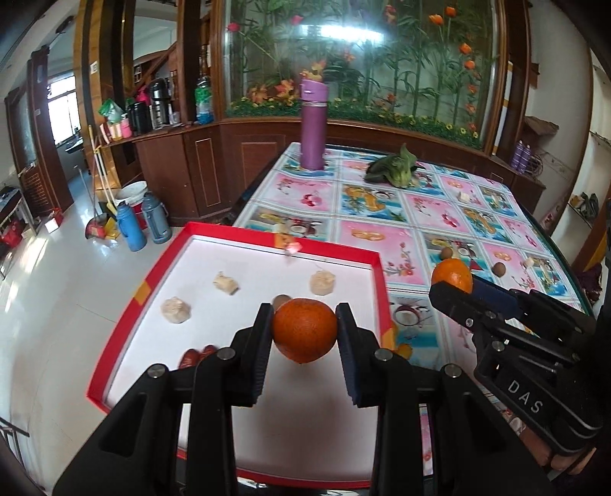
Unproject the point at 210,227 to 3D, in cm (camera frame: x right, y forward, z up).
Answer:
(-12.6, 30.0, 3.3)

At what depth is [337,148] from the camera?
0.691 m

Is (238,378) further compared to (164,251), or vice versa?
(164,251)

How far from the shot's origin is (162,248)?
1.418 meters

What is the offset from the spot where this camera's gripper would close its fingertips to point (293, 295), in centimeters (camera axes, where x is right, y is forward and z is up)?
(-1.0, 13.0, -1.4)

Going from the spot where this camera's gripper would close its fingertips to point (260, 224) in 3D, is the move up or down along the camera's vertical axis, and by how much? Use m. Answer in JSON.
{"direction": "up", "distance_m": 0.076}

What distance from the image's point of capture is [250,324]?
0.739 ft

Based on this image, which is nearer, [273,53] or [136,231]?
[273,53]

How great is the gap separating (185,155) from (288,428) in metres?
1.488

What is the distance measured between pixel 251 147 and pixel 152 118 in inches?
31.12

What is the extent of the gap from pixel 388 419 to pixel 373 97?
1510 mm

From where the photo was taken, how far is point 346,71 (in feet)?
3.411

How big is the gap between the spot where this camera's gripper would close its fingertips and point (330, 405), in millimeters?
109

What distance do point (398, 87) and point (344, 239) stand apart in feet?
4.285

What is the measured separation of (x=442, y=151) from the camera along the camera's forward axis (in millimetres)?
1177

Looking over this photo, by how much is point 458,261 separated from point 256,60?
1.505 metres

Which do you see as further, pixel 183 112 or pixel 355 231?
pixel 183 112

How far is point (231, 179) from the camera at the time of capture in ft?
4.933

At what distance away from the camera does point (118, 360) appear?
161mm

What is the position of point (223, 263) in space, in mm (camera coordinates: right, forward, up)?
(-100, 286, -15)

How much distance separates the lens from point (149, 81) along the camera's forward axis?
1163 millimetres

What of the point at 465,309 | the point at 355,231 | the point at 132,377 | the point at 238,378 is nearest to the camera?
the point at 238,378

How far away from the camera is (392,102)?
44.76 inches

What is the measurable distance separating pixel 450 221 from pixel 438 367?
32.7 cm

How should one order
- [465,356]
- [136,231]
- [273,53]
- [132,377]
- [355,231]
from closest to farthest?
[132,377] < [465,356] < [355,231] < [273,53] < [136,231]

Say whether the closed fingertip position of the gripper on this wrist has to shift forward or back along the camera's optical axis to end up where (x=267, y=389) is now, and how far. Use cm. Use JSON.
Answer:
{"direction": "forward", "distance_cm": 4.7}

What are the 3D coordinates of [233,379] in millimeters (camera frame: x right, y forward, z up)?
(-24, 69, -44)
